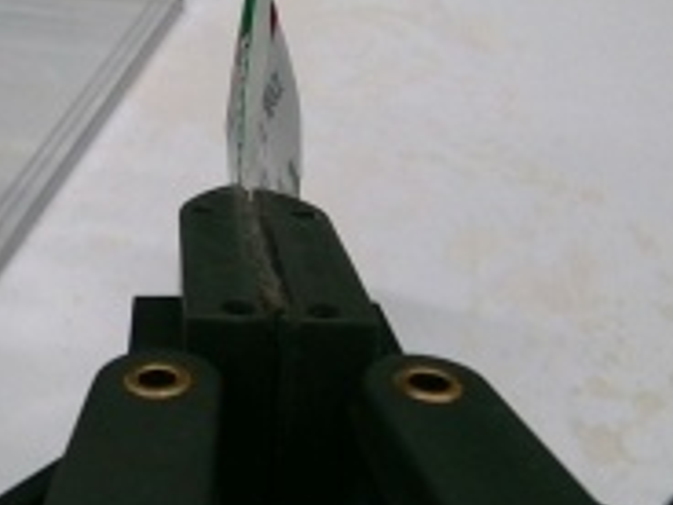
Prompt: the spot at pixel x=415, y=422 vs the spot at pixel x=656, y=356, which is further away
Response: The spot at pixel x=656, y=356

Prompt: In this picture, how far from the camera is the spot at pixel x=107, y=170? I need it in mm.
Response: 259 mm

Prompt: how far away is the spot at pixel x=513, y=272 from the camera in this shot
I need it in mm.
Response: 239 mm

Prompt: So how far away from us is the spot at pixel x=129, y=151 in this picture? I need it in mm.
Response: 267 mm

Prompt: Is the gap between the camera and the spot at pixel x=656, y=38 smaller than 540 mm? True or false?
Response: True

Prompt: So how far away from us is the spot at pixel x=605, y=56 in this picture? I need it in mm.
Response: 327 mm

